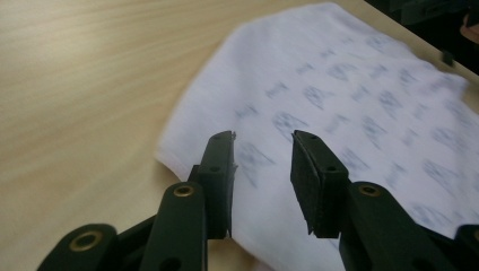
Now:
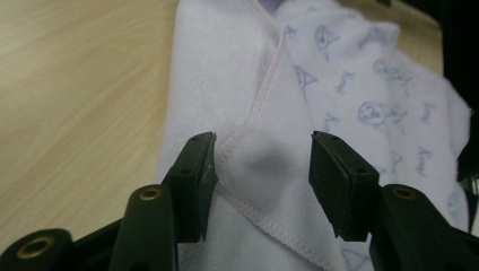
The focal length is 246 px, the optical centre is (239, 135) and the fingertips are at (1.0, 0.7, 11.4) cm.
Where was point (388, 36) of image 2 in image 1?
[458, 85]
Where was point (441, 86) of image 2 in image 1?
out of view
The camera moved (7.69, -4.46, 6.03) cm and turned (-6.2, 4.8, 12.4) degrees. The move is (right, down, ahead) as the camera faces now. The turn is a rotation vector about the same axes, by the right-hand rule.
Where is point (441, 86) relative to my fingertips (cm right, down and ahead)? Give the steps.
Same point in image 1: out of view, so can't triangulate
Estimated depth ≈ 22.4 cm
Right of the camera ≈ 18.6 cm
Down from the camera ≈ -4.6 cm
Offset = (right, down, depth) − fingertips = (18.6, -4.6, 22.4) − (1.0, 0.7, 11.4) = (17.6, -5.3, 11.0) cm
Between the fingers? no
